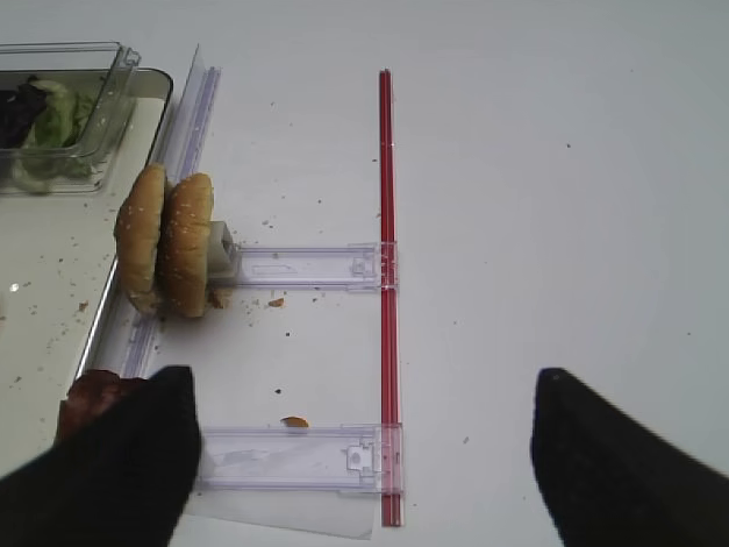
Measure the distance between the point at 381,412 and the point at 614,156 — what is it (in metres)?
0.293

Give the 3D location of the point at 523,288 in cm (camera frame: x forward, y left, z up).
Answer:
(39.9, -11.2, -1.0)

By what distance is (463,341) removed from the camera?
0.376 metres

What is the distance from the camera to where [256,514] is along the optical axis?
1.048ft

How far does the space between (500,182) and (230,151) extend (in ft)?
0.746

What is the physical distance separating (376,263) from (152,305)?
0.508 ft

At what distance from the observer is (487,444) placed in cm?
33.9

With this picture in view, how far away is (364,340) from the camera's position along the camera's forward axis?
37.8 cm

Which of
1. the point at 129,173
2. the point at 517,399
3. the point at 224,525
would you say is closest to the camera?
the point at 224,525

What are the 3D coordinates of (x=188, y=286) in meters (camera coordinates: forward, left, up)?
(0.342, 0.105, -0.008)

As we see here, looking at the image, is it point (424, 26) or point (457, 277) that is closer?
point (457, 277)

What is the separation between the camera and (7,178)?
0.454 metres

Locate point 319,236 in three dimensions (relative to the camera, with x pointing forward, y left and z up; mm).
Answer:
(430, 34, 28)

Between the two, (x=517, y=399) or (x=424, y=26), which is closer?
(x=517, y=399)

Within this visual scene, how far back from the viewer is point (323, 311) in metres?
0.392

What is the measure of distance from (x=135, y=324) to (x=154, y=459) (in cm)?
31.3

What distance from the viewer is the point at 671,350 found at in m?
0.370

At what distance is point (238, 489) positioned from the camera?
32.7 cm

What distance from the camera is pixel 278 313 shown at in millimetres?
391

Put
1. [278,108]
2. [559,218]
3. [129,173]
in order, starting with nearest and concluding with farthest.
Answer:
[559,218], [129,173], [278,108]

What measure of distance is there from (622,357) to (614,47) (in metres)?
0.344

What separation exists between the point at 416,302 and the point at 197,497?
7.13 inches

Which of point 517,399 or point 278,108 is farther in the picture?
point 278,108
